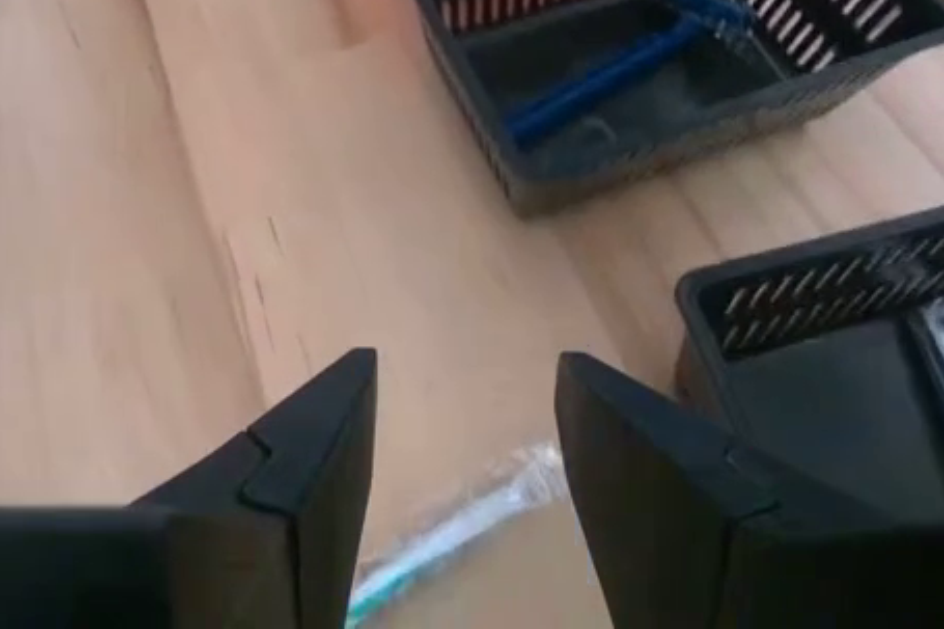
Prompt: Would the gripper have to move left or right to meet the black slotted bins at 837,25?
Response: right

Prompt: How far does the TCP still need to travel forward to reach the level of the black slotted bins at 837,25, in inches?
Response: 6.3 in

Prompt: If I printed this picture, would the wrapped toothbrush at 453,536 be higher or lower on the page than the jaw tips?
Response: lower

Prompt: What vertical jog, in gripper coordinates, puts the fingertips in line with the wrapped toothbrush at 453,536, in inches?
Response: down: 3.3 in

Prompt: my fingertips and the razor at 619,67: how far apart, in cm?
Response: 18.5 cm

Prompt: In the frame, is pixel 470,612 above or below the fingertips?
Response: below

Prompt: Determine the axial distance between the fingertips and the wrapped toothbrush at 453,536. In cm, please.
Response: 5.4 cm

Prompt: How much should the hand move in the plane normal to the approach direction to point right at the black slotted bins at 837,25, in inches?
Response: right: 5.5 in / up: 2.0 in

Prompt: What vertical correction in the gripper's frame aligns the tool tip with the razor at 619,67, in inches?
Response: up: 1.4 in

